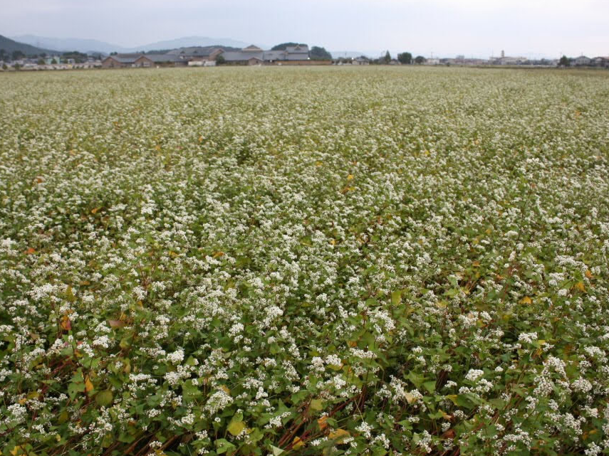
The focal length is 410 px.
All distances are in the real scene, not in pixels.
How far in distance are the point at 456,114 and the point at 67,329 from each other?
53.6 feet

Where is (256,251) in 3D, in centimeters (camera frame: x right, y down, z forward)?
(-63, 31, 529)

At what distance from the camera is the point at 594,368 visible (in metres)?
3.70

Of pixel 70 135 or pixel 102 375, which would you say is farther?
pixel 70 135

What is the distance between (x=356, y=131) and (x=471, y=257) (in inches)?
306

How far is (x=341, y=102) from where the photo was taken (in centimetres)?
1961

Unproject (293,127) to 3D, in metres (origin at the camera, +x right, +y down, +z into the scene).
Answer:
(-0.37, -3.34, 13.52)

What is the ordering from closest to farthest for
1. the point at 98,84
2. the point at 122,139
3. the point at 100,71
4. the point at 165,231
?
the point at 165,231 < the point at 122,139 < the point at 98,84 < the point at 100,71

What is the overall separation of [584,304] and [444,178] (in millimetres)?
4607

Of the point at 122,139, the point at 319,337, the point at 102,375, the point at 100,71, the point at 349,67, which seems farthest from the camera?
the point at 349,67

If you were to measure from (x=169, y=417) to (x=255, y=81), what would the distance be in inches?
1286

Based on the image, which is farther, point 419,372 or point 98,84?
point 98,84

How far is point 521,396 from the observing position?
325cm

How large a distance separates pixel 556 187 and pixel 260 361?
755 cm

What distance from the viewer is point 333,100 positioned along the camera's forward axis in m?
20.5

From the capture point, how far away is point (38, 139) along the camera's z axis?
12.0 metres

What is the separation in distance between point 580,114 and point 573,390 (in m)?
17.3

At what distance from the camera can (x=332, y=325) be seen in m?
4.17

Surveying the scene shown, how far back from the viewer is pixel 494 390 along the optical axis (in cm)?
345

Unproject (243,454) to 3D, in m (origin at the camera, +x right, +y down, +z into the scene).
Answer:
(-0.44, 1.65, 2.95)

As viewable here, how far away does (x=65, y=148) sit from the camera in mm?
10931

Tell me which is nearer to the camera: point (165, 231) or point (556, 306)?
point (556, 306)

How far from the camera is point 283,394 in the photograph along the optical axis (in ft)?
11.6
